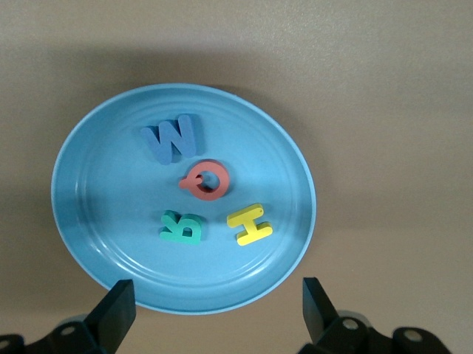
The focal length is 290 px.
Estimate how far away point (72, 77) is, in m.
0.200
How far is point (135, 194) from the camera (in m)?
0.230
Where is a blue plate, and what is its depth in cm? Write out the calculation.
Pixel: (112, 189)
Endpoints: (52, 199), (315, 199)
Size in pixels = 315 − 52 = 263 px
Actual size ≈ 19.2 cm
Distance from the camera = focal length × actual size ÷ size in pixels = 290 × 19.2 ÷ 263 = 21.2 cm
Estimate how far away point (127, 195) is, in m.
0.231
